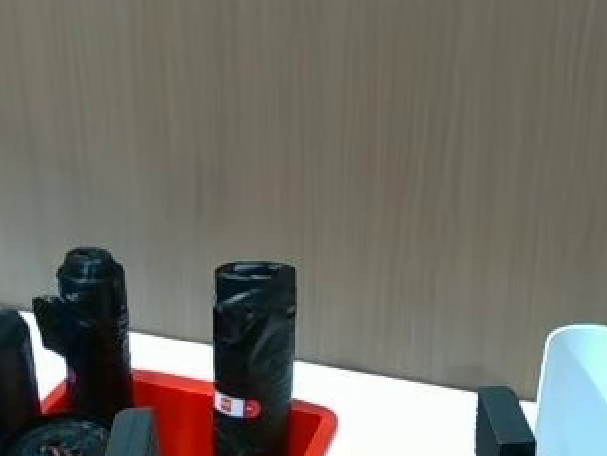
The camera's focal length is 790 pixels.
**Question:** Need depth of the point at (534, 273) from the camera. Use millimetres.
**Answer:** 584 mm

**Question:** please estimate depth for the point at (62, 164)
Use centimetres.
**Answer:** 67.3 cm

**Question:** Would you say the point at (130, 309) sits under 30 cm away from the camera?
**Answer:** No

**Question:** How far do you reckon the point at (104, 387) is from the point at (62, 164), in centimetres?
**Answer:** 26.9 cm

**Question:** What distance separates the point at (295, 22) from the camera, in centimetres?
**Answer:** 56.8 cm

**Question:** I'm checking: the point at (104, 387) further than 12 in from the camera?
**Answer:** Yes

